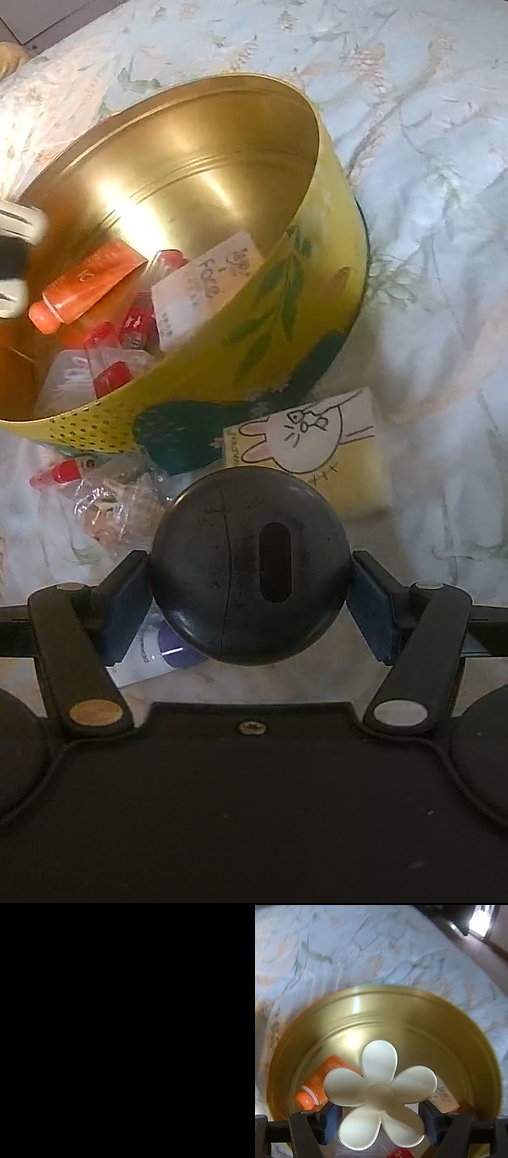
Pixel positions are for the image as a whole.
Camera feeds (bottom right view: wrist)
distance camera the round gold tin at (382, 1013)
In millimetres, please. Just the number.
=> 347
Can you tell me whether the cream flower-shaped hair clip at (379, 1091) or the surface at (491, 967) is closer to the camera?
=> cream flower-shaped hair clip at (379, 1091)
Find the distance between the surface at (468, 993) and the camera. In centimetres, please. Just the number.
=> 44.4
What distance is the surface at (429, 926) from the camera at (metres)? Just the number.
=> 0.685
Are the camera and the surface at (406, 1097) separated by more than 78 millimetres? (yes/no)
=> Yes
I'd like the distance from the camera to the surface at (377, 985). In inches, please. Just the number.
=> 12.5
